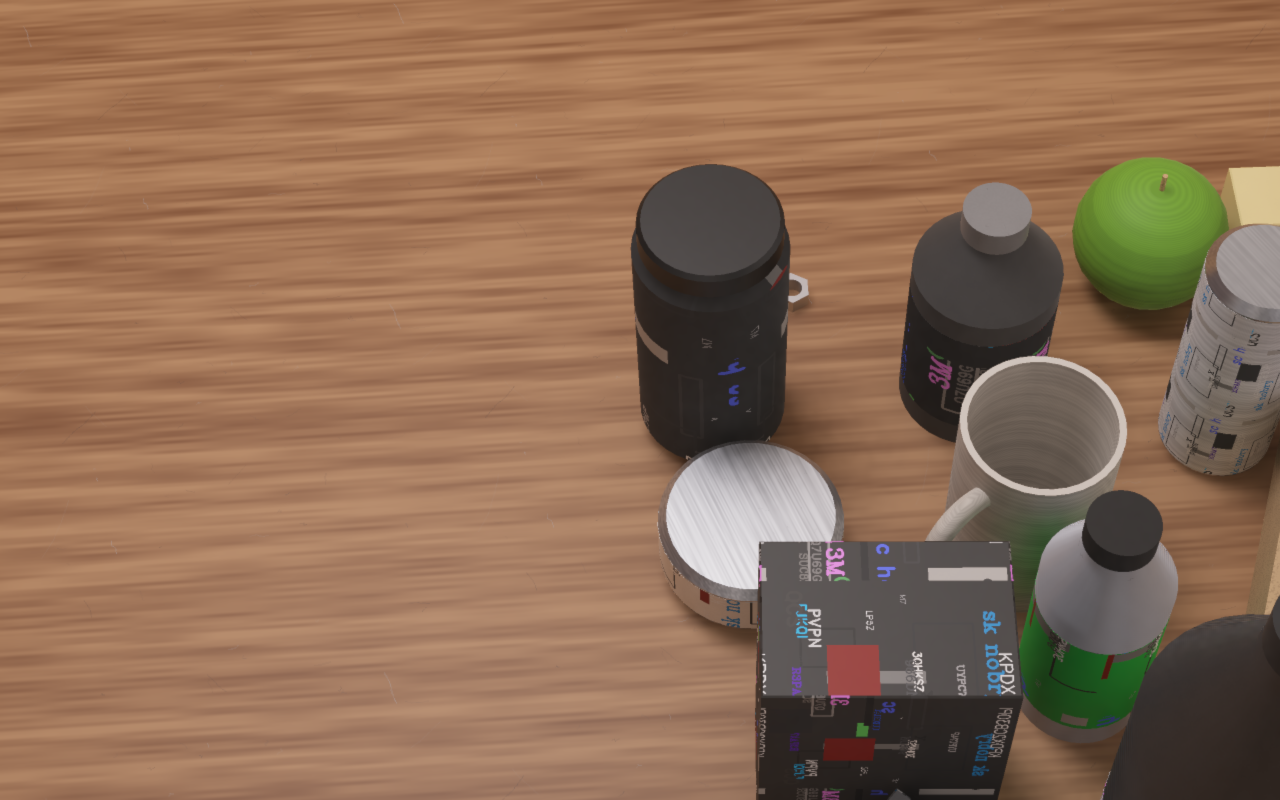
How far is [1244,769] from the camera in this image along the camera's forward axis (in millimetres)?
688

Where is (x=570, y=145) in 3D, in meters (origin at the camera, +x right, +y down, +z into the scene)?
(-0.037, -0.135, 1.172)

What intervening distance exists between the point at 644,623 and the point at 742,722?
0.219ft

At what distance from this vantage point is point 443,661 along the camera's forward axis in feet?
3.303

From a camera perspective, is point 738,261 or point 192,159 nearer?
point 738,261

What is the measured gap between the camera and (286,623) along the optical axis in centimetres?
102.0

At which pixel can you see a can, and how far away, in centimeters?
(733,520), 100.2 centimeters

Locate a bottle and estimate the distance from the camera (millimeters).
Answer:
(1096,619), 887 millimeters

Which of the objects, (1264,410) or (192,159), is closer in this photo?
(1264,410)

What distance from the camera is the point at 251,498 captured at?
3.471 feet

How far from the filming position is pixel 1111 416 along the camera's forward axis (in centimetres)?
95.2

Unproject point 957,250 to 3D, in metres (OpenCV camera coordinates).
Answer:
(0.141, -0.066, 0.977)

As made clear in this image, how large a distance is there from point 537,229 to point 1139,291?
0.306m

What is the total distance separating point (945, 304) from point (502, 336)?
0.239 metres

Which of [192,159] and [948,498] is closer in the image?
[948,498]

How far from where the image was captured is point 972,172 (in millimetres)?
1152

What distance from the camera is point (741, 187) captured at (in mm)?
961

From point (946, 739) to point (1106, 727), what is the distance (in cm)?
14.8

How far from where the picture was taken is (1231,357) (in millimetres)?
964
